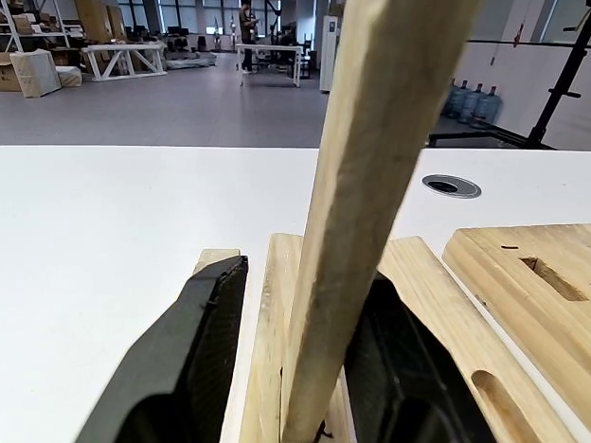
Q: Seen from the camera, which is farther off, the surface at (298, 388) or the short crossbar near (372, 182)? Answer in JSON.
A: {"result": "surface at (298, 388)"}
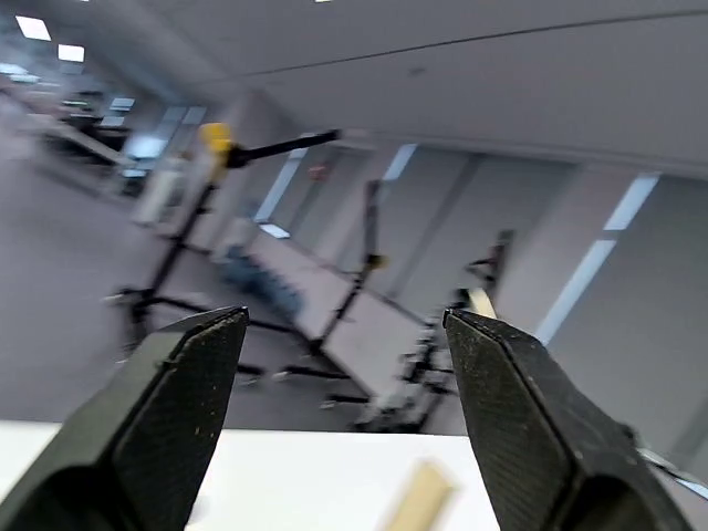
Q: Seen from the camera, which is farther off, the surface at (196, 422) or the surface at (13, 508)? Answer in JSON.
A: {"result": "surface at (196, 422)"}
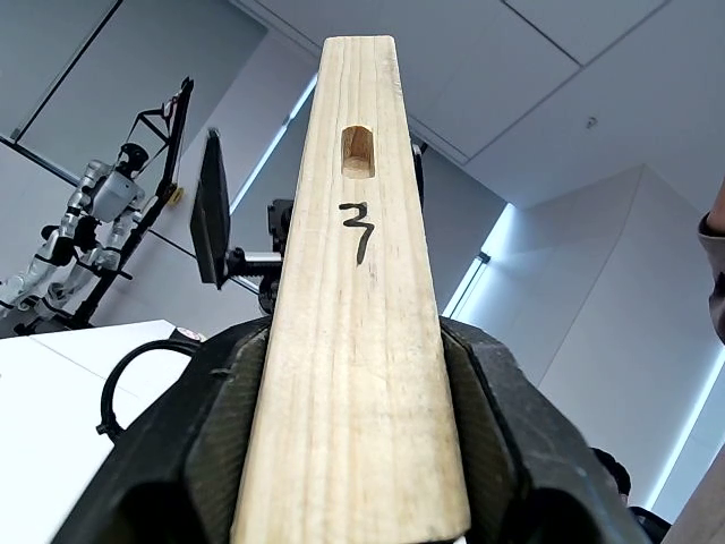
Q: Seen from the camera, which is farther off, the surface at (341, 263) or the surface at (229, 351)? Answer in JSON.
A: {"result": "surface at (341, 263)"}
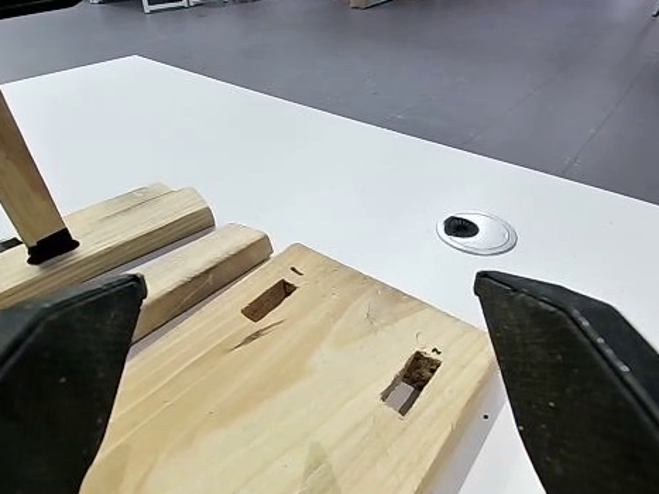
Q: Seen from the camera, which is farther off, the short wooden crossbar near (4, 157) or the surface at (490, 459)? Answer in JSON.
A: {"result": "short wooden crossbar near (4, 157)"}
